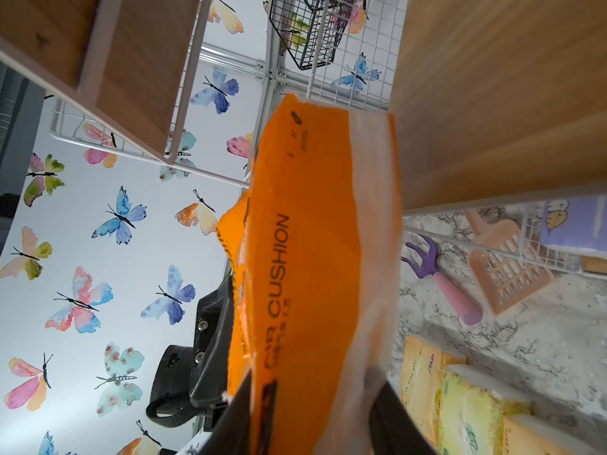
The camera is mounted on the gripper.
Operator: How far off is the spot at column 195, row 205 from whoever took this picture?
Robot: about 70.0 cm
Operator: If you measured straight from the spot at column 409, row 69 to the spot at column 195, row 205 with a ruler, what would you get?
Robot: about 63.7 cm
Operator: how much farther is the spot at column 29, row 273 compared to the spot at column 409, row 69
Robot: about 43.2 cm
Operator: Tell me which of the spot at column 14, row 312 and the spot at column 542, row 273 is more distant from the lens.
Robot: the spot at column 14, row 312
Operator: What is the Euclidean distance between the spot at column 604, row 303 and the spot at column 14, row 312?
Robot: about 103.2 cm
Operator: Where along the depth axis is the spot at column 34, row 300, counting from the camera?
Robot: about 61.2 cm
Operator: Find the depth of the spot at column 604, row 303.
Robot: about 24.0 cm
